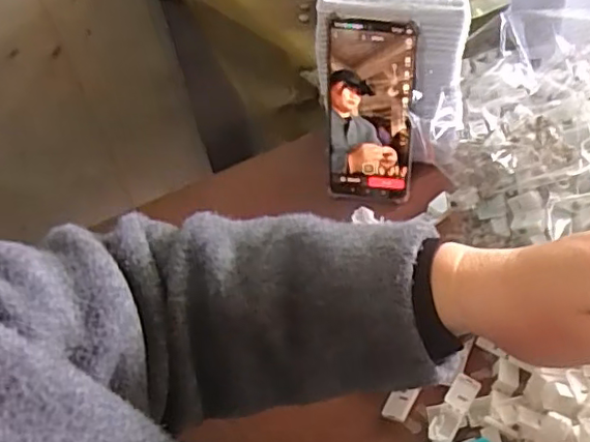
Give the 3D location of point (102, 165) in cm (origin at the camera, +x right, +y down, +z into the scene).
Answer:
(-29.0, -8.1, 109.7)

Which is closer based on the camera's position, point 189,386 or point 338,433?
point 189,386

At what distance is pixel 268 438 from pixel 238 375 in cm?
13.4

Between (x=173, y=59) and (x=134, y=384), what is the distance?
36.77 inches

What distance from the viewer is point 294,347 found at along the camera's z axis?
322 millimetres

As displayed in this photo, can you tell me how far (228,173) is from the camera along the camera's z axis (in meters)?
0.683

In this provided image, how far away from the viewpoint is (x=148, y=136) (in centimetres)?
113.1

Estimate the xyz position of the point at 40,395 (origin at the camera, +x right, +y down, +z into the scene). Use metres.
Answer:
(-0.093, 0.068, 0.257)

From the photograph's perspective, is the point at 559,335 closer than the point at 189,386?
Yes

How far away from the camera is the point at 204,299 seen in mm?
333

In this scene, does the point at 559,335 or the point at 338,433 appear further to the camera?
the point at 338,433

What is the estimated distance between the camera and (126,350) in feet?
1.043

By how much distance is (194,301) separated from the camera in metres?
0.336

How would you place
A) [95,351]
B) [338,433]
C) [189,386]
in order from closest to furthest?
[95,351] < [189,386] < [338,433]

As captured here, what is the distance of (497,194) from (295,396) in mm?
263

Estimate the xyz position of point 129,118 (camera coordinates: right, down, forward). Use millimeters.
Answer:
(-250, -157, 1105)

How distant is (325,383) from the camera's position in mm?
332

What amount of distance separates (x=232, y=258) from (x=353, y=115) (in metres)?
0.269

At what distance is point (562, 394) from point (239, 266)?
0.794 feet

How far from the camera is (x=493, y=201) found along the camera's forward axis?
51.2 cm

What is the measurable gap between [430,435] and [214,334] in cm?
18.6

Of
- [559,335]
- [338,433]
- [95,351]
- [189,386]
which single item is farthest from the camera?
[338,433]

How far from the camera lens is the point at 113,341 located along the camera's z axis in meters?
0.312
